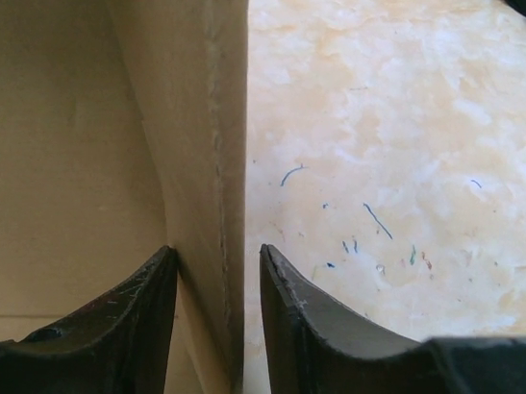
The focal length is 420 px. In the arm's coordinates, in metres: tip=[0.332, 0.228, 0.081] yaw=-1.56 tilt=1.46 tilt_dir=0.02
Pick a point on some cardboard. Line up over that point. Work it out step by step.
Cardboard: at (36, 84)
Spot straight below the gripper: (227, 314)
Offset right in the image ≈ -0.059 m
Offset up in the image ≈ 0.040 m
Image right, in the arm's axes = (cos(yaw), sin(yaw)) = (cos(-1.56), sin(-1.56)) = (0.011, -1.000)
Image up, in the arm's axes = (-sin(yaw), cos(yaw)) = (1.000, 0.011)
Move = offset right · image right + offset up · image up = -0.059 · (0.011, -1.000) + 0.040 · (1.000, 0.011) = (0.039, 0.059) m
Target = tip + move = (0.332, 0.228) + (0.039, 0.059) = (0.371, 0.287) m
Distance to move = √(0.039² + 0.059²) = 0.071 m
Lined up to begin with (within 0.02 m)? 0.071 ≥ 0.02, so no
